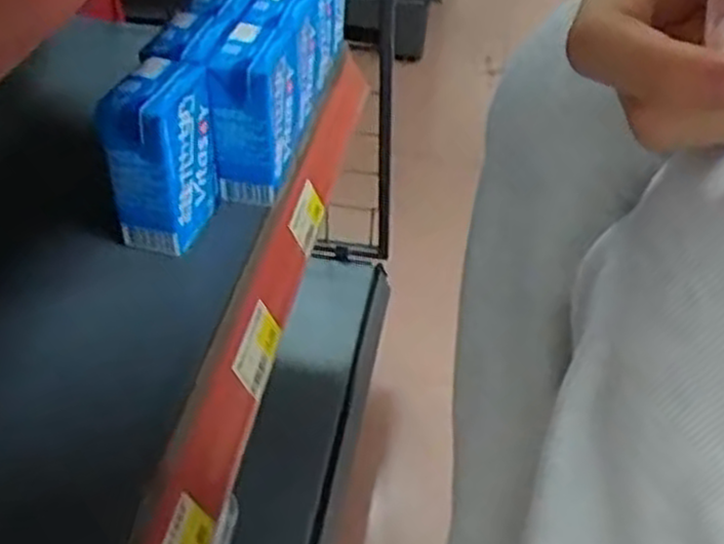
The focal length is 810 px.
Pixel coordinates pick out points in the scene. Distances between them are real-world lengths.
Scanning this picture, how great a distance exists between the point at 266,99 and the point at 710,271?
0.385 metres

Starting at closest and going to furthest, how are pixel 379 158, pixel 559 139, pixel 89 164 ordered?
1. pixel 559 139
2. pixel 89 164
3. pixel 379 158

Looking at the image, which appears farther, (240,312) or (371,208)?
(371,208)

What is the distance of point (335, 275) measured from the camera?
3.043ft

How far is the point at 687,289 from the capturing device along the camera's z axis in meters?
0.200

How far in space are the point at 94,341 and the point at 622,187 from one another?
0.379 m

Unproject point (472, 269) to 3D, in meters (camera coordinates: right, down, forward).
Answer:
(0.048, -0.001, 0.346)

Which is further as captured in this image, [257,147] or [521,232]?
[257,147]

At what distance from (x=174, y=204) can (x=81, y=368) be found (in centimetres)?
12.4

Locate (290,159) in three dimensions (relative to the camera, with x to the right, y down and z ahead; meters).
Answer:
(-0.052, -0.082, 0.597)

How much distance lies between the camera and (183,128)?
1.656 feet

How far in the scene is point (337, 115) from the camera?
2.327 feet

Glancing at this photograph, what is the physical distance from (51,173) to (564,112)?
0.320 m

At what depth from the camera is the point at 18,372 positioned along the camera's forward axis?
1.677ft

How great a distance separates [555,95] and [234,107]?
0.284 metres

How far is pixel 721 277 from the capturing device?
0.193 m

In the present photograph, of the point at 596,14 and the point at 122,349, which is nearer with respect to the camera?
the point at 596,14

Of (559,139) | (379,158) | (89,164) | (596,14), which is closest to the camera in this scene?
(596,14)

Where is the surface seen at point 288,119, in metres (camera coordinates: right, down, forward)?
(-0.052, -0.109, 0.583)

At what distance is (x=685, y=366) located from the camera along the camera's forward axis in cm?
20.3

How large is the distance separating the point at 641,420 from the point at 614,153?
9.8 cm

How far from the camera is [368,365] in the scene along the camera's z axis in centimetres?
87.9

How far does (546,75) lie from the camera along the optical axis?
301 millimetres
